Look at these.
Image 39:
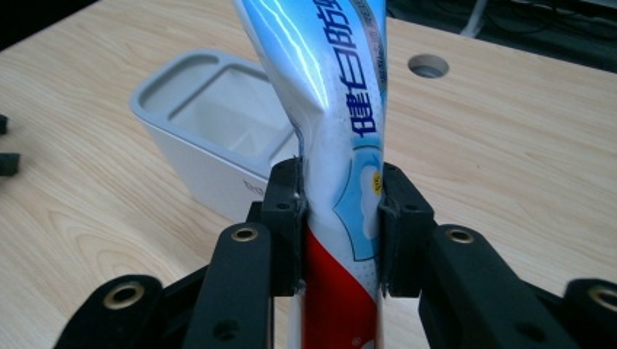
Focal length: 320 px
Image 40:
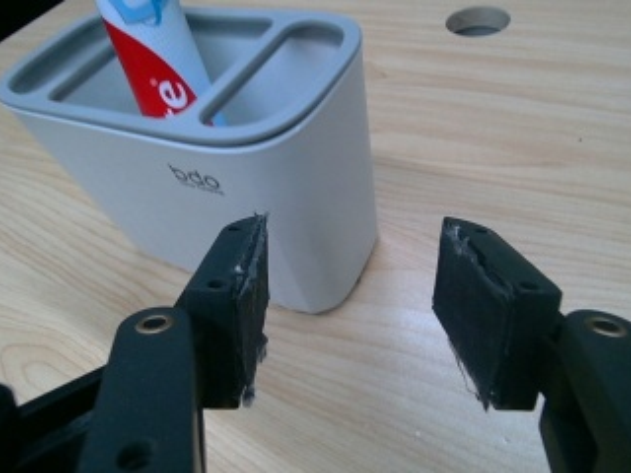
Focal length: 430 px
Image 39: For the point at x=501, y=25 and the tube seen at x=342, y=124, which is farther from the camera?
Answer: point at x=501, y=25
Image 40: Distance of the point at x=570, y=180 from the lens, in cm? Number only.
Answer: 23.0
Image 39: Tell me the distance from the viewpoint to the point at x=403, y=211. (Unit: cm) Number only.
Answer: 7.5
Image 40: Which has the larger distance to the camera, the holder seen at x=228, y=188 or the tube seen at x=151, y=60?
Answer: tube
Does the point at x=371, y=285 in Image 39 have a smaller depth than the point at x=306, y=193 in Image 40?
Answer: Yes
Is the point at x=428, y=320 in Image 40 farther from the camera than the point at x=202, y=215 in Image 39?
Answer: No
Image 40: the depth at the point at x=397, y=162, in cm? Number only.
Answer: 26.4
